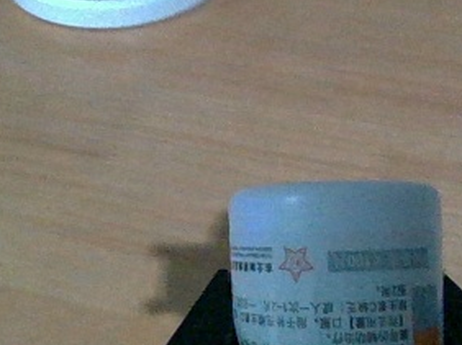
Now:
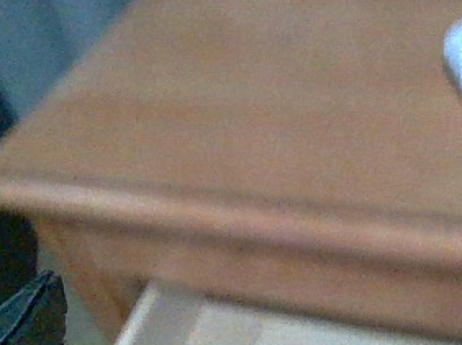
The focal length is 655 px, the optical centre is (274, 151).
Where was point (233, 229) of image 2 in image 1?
out of view
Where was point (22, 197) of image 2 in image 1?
out of view
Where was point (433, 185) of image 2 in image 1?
out of view
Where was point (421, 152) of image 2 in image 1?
out of view
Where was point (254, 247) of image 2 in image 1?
out of view
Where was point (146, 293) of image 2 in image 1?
out of view
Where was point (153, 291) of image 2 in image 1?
out of view
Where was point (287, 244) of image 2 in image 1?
out of view
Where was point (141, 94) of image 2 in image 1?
out of view
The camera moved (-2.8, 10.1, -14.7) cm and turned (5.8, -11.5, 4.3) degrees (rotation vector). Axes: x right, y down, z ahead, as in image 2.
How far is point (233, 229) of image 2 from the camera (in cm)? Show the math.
Same point in image 1: out of view, so can't triangulate
Depth ≈ 31.7 cm
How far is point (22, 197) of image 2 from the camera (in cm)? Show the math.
Same point in image 1: out of view, so can't triangulate
Depth ≈ 36.7 cm
